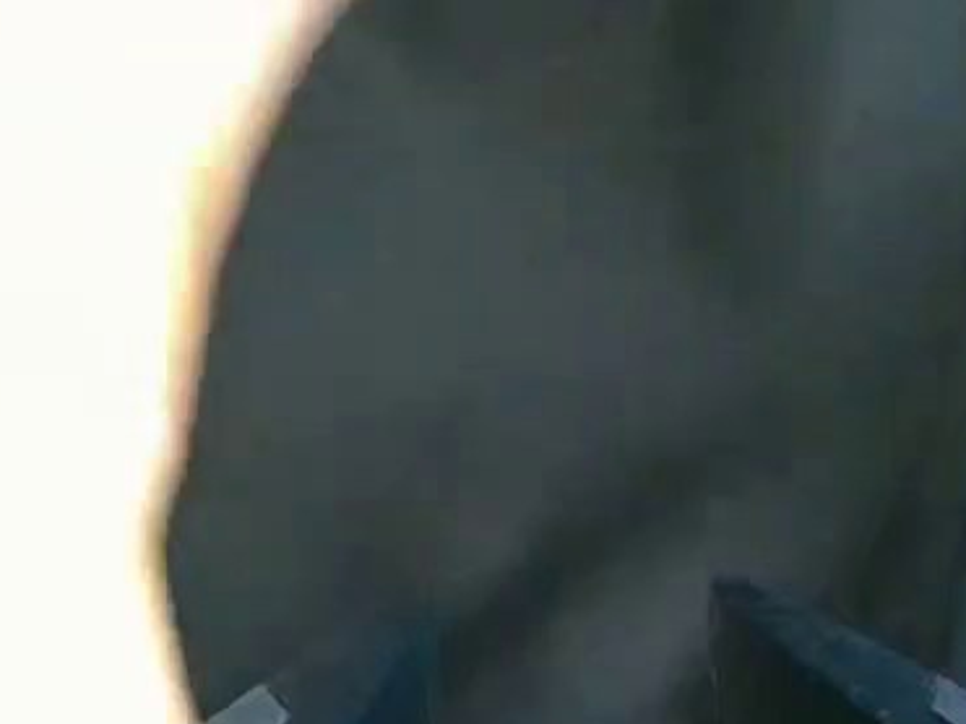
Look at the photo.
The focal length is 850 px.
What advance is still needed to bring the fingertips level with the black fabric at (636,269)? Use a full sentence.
Ignoring sideways offset, the black fabric at (636,269) is ahead of the fingertips along the gripper's pointing direction by 13.2 centimetres.

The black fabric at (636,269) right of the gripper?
Yes.

